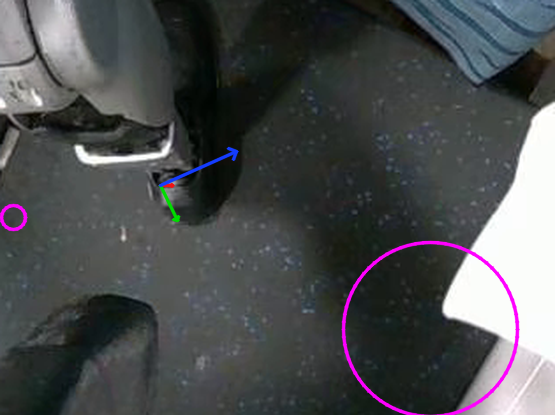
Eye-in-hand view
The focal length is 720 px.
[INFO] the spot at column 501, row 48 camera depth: 48.5 cm.
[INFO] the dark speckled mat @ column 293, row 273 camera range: 66.1 cm.
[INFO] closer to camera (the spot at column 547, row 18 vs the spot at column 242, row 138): The spot at column 547, row 18.
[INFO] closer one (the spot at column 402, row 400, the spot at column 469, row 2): The spot at column 469, row 2.
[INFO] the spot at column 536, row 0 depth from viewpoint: 37.9 cm.
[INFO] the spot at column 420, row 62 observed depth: 62.5 cm.
